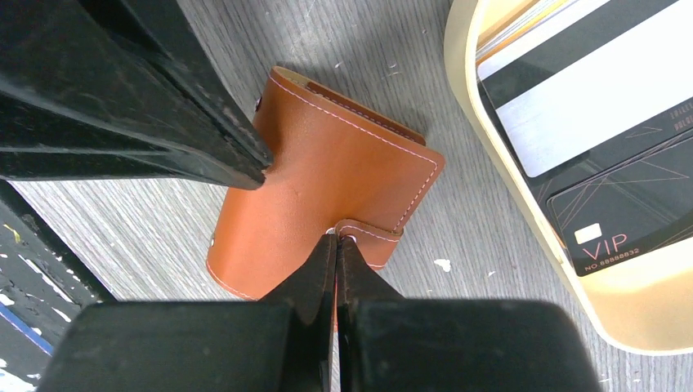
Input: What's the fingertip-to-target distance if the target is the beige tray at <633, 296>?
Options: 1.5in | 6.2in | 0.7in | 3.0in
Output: 6.2in
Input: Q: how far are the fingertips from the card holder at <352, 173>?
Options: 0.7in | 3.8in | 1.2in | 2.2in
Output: 1.2in
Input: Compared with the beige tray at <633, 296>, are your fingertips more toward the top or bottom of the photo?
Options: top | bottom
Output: top
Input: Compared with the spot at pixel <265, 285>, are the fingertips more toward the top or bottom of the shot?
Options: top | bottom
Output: top
